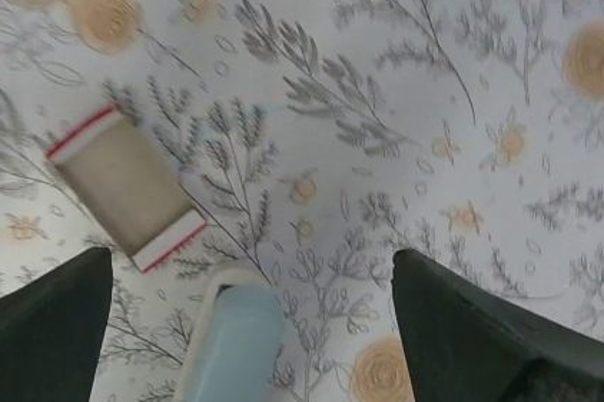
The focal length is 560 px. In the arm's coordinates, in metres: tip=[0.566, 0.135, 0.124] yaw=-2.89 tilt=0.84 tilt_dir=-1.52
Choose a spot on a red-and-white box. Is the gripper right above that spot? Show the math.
Red-and-white box: at (108, 162)
Where the gripper would land: (204, 220)
Error right in the image ≈ -0.042 m
Error up in the image ≈ 0.026 m
Image right, in the arm's axes = (cos(yaw), sin(yaw)) = (cos(-2.89), sin(-2.89)) = (-0.969, -0.249)
Image up, in the arm's axes = (-sin(yaw), cos(yaw)) = (0.249, -0.969)
Move = error right * image right + error up * image up = -0.042 * (-0.969, -0.249) + 0.026 * (0.249, -0.969) = (0.047, -0.015) m
Goal = tip + move = (0.566, 0.135) + (0.047, -0.015) = (0.613, 0.120) m
Distance to move = sqrt(0.047^2 + (-0.015)^2) = 0.049 m
Lined up (within 0.02 m)? 0.049 >= 0.02, so no
